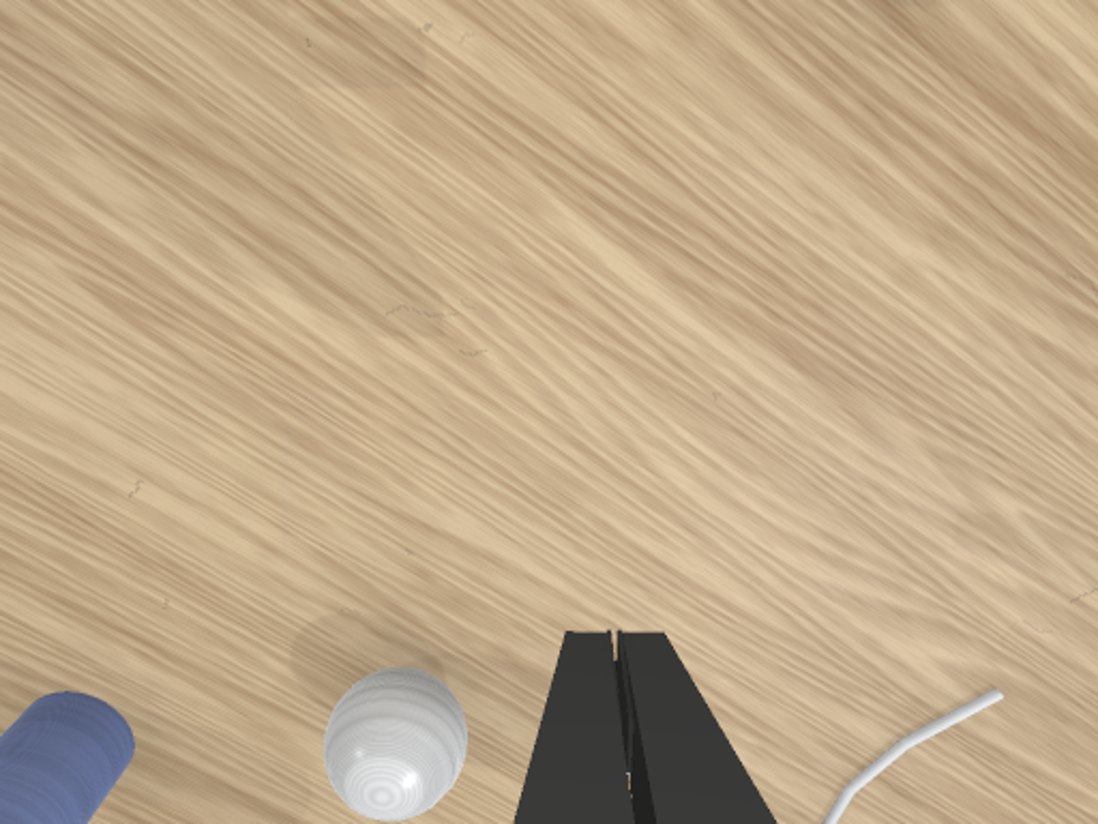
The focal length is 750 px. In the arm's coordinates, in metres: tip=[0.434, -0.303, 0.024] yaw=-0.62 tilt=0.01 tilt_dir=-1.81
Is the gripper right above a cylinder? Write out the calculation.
Cylinder: at (63, 760)
Spot straight below the gripper: (590, 462)
Offset right in the image ~ -0.148 m
Offset up in the image ~ -0.082 m
Image right, in the arm's axes = (cos(yaw), sin(yaw)) = (cos(-0.62), sin(-0.62)) = (0.814, -0.581)
Image up, in the arm's axes = (-sin(yaw), cos(yaw)) = (0.581, 0.814)
Move = offset right * image right + offset up * image up = -0.148 * (0.814, -0.581) + (-0.082) * (0.581, 0.814) = (-0.168, 0.019) m
Goal = tip + move = (0.434, -0.303) + (-0.168, 0.019) = (0.266, -0.284) m
Distance to move = sqrt((-0.168)**2 + 0.019**2) = 0.169 m
Lined up (within 0.02 m)? 0.169 >= 0.02, so no
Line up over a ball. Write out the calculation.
Ball: at (395, 743)
Spot straight below the gripper: (590, 462)
Offset right in the image ~ -0.051 m
Offset up in the image ~ -0.065 m
Image right, in the arm's axes = (cos(yaw), sin(yaw)) = (cos(-0.62), sin(-0.62)) = (0.814, -0.581)
Image up, in the arm's axes = (-sin(yaw), cos(yaw)) = (0.581, 0.814)
Move = offset right * image right + offset up * image up = -0.051 * (0.814, -0.581) + (-0.065) * (0.581, 0.814) = (-0.079, -0.023) m
Goal = tip + move = (0.434, -0.303) + (-0.079, -0.023) = (0.355, -0.326) m
Distance to move = sqrt((-0.079)**2 + (-0.023)**2) = 0.082 m
Lined up to begin with (within 0.02 m)? 0.082 >= 0.02, so no
